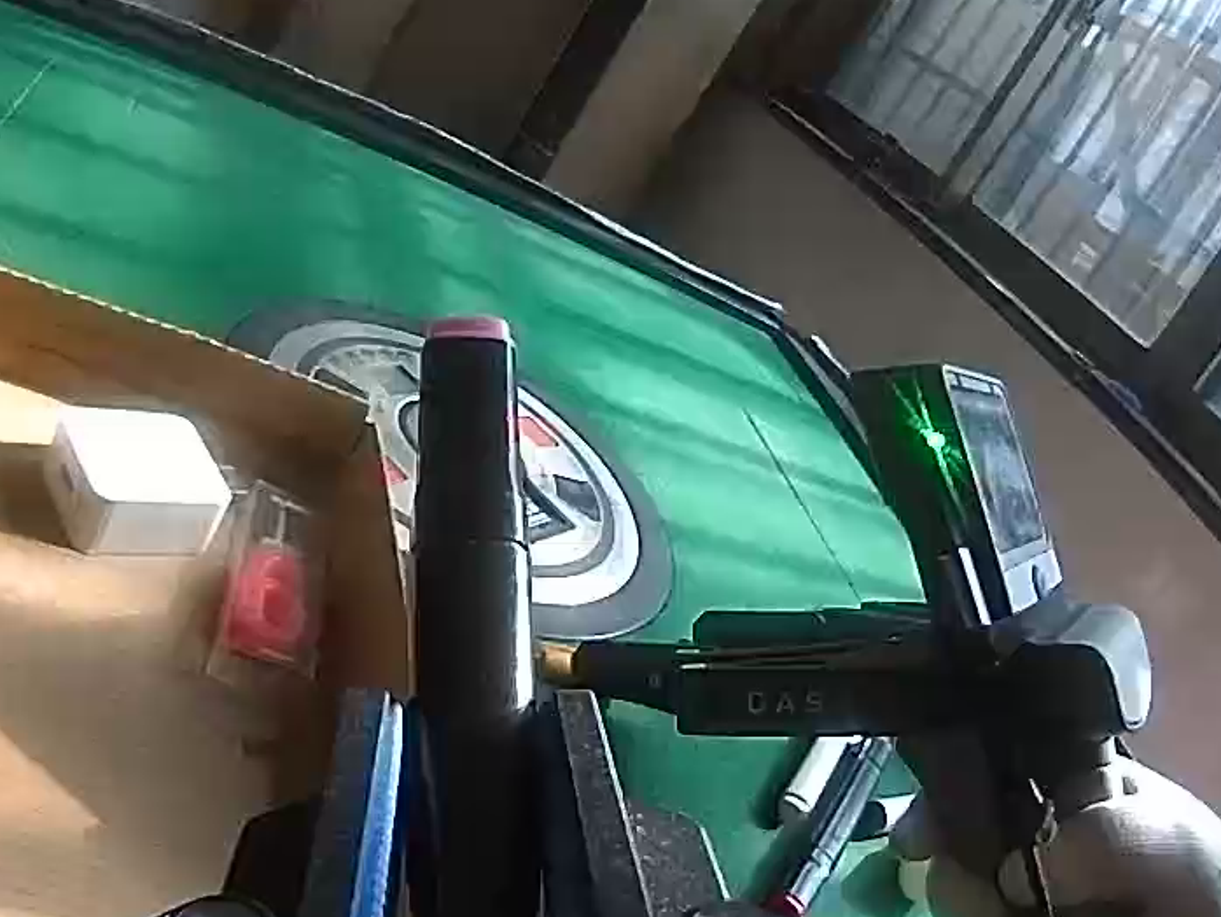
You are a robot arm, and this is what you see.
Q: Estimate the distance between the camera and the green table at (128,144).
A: Looks like 60 centimeters.
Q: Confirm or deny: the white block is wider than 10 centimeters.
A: no
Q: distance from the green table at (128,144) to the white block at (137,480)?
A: Approximately 35 centimeters.
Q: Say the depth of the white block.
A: Close to 32 centimeters.
